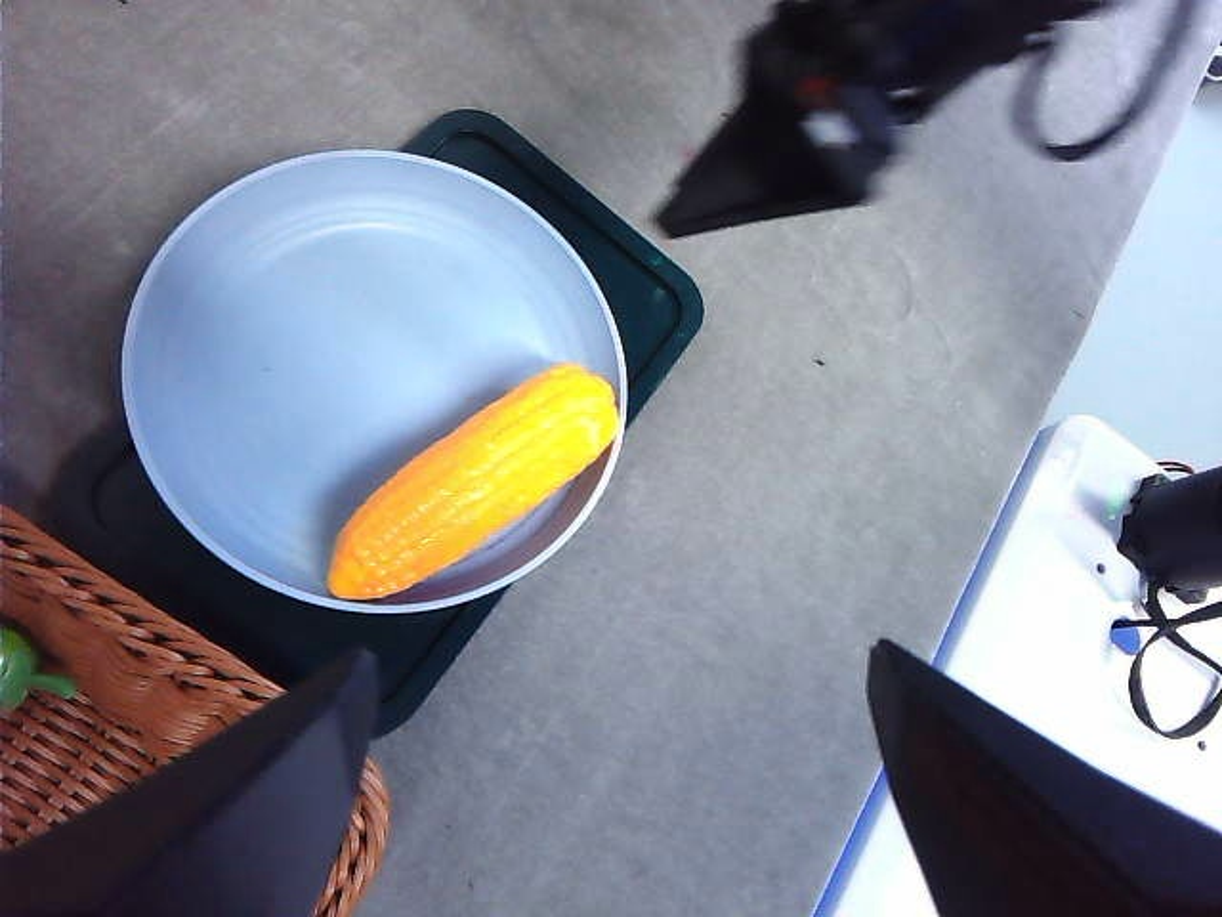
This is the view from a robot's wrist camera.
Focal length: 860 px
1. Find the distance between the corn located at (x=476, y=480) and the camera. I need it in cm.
It's about 34.7 cm away.
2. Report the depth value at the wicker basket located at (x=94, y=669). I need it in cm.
It's about 29.9 cm away.
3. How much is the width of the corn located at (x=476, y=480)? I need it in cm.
That'd be about 4.4 cm.
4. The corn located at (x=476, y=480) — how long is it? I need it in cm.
14.2 cm, roughly.
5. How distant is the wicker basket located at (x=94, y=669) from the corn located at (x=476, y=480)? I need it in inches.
Roughly 5.8 in.
